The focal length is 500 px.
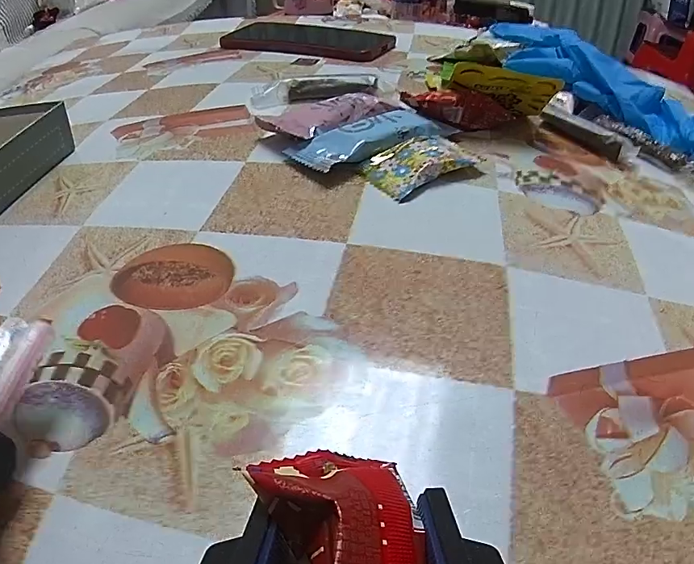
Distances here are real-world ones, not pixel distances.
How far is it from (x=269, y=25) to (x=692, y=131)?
0.405m

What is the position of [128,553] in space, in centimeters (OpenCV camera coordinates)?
(-5.9, 6.9, 10.8)

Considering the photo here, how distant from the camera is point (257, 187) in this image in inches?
9.30

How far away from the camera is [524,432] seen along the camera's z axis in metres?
0.137

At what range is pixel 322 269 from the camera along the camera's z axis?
0.190 metres

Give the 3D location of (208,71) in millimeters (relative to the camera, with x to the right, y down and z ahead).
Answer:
(-115, -182, 385)

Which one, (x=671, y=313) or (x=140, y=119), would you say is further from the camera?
(x=140, y=119)

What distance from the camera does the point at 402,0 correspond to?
0.923m

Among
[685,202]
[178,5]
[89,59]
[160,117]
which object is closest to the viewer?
[685,202]

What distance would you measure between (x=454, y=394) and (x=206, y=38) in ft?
1.611

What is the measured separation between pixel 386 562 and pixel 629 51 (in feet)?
10.808

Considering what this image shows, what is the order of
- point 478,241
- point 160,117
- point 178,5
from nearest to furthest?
point 478,241
point 160,117
point 178,5

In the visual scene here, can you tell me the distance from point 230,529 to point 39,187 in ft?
0.793

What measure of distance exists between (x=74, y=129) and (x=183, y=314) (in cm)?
23.7

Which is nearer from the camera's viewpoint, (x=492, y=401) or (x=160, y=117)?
(x=492, y=401)

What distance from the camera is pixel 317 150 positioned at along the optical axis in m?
0.244

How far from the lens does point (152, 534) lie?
0.368 ft

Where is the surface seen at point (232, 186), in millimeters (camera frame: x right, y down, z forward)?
(-55, -48, 237)

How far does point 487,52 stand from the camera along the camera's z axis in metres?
0.383

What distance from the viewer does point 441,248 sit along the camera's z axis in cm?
20.1

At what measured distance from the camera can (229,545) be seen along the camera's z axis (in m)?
0.086

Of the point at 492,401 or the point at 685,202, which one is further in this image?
the point at 685,202

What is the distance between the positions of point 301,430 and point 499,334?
7.6cm
